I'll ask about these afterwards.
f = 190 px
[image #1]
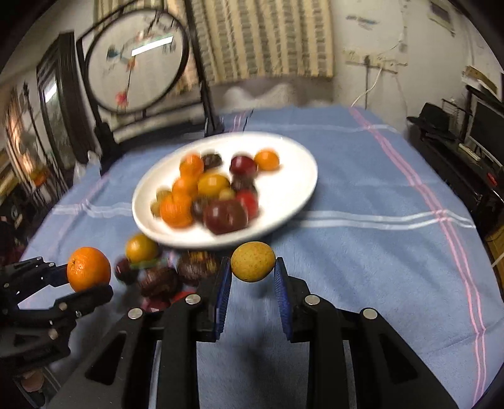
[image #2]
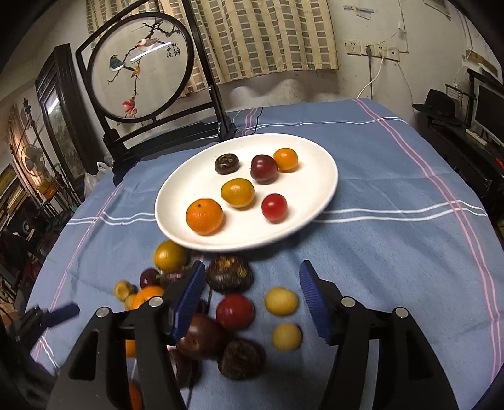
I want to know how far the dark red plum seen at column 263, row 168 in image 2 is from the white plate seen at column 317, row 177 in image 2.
That's roughly 7.5 cm.
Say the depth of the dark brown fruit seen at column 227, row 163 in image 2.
It's 30.8 cm away.
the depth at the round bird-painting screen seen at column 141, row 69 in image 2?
I'd estimate 30.5 cm.
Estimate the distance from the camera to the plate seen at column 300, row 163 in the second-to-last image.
26.6 cm or so.
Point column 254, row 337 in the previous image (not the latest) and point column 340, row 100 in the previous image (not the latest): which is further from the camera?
Point column 340, row 100 in the previous image (not the latest) is more distant.
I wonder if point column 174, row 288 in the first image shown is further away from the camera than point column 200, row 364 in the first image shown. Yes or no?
Yes.
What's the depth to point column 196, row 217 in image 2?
Estimated at 21.2 cm.
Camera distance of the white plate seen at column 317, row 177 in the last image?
It's about 25.1 cm away.
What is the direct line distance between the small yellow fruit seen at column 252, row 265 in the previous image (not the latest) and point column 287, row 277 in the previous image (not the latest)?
roughly 2.2 cm
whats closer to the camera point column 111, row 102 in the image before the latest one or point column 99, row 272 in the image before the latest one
Point column 99, row 272 in the image before the latest one is closer to the camera.
